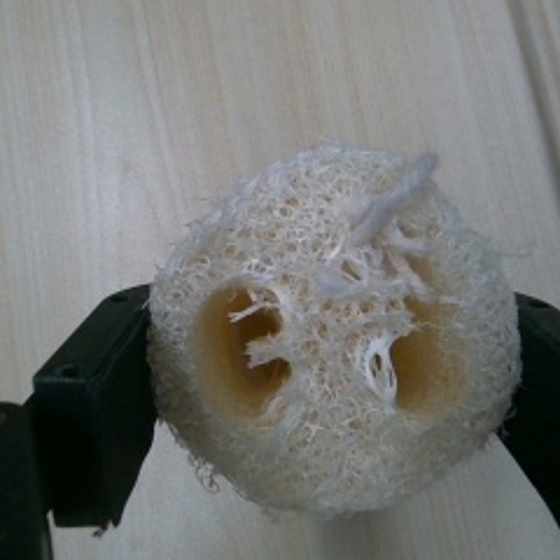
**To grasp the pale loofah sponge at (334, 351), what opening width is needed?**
53 millimeters

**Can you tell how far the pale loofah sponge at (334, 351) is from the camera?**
69 millimeters

